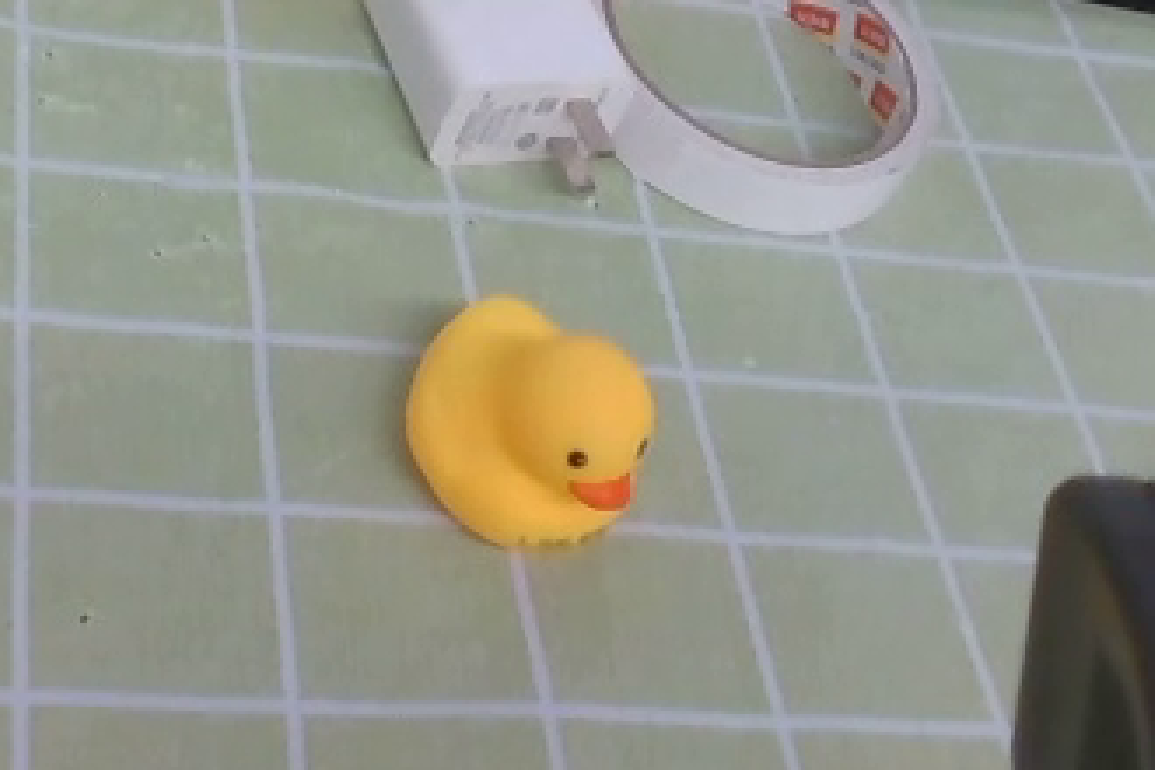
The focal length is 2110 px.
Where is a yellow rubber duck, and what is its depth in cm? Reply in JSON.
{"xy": [526, 411], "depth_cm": 39.6}
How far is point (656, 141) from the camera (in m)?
0.486
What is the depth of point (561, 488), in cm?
39.5
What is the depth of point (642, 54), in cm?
52.1
